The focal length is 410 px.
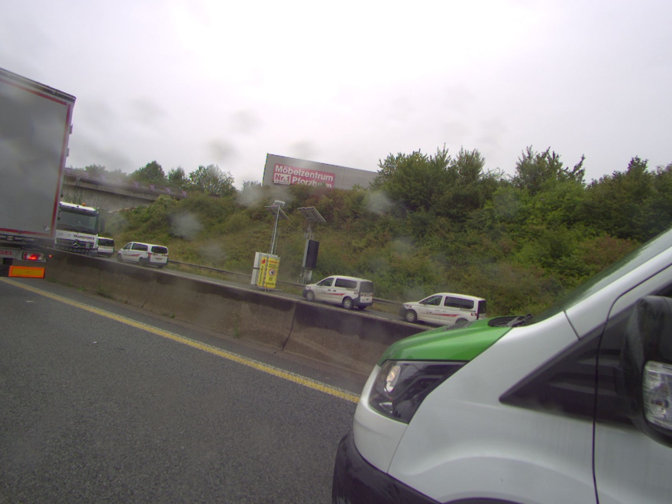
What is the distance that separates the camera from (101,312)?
7831 millimetres

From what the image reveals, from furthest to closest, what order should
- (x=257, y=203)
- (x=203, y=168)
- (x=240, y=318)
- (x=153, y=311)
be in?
(x=203, y=168), (x=257, y=203), (x=153, y=311), (x=240, y=318)

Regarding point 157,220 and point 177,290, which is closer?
point 177,290

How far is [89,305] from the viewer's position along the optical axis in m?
8.42

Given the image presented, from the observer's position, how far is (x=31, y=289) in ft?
31.2

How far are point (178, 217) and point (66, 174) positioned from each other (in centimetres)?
4292

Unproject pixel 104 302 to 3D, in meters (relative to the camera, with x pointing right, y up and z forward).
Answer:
(-4.98, -1.06, 9.03)

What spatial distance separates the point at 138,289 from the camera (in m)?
9.39

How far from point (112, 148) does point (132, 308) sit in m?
3.21

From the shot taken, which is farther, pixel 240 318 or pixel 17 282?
pixel 17 282

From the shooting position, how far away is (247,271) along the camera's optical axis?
34357 millimetres

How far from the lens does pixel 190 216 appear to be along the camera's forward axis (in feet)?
162

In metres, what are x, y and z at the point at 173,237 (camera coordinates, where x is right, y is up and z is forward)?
(-19.21, 1.67, 49.65)

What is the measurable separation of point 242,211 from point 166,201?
1135 cm

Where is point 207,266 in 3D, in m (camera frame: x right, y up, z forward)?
(-12.38, -1.35, 40.25)

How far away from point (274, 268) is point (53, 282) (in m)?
17.7

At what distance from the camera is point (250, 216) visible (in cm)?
5100

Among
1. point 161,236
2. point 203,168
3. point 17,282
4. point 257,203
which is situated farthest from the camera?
point 203,168

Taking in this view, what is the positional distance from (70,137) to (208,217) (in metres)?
41.9

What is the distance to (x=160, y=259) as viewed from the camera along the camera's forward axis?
115 ft

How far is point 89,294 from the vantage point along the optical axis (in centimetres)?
992

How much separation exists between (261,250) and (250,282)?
745cm

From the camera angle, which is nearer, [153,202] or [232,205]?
[232,205]
